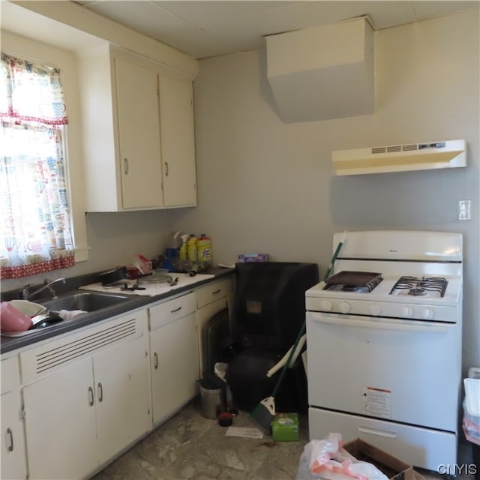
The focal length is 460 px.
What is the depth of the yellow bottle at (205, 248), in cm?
340.4
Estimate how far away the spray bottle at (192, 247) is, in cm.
339.8
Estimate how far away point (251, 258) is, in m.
3.283
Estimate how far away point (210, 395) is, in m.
2.832
